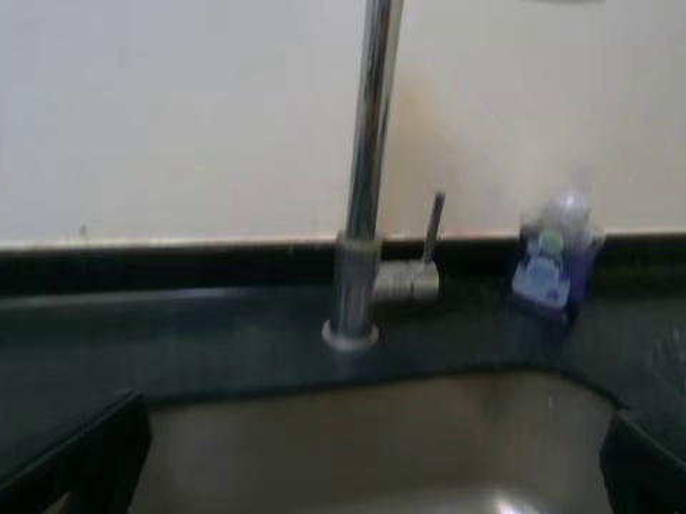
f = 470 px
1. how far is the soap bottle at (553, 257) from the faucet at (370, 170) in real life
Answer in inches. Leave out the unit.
8.7
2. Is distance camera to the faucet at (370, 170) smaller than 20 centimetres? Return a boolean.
False
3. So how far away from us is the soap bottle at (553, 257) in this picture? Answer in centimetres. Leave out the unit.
44.1
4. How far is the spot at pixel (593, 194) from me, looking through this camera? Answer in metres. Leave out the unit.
0.531
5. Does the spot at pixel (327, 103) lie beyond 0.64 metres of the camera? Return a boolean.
False
